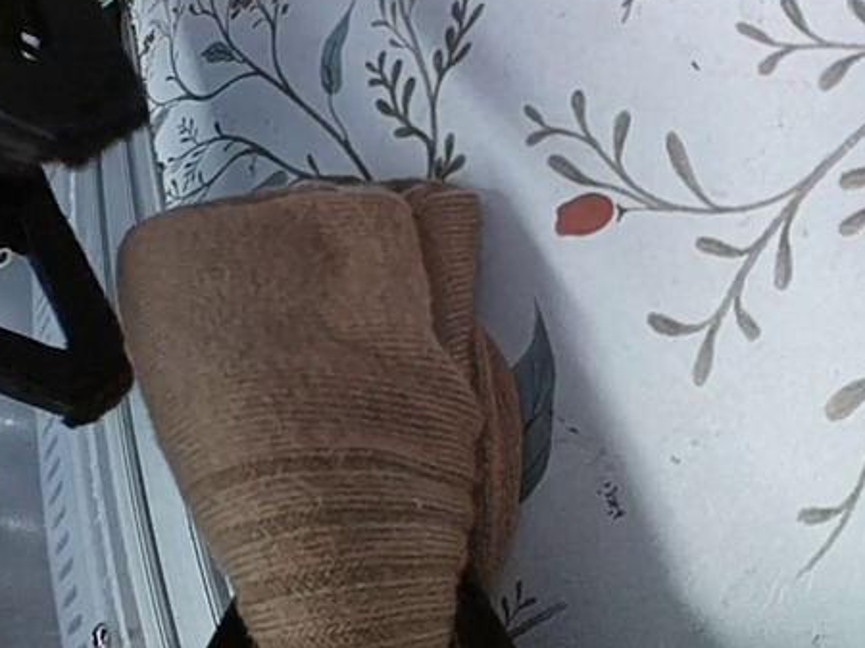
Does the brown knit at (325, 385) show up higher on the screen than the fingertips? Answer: Yes.
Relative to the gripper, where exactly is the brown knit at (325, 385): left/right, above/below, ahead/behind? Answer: 0.2 in to the left, 1.5 in up and 0.0 in forward to get there.
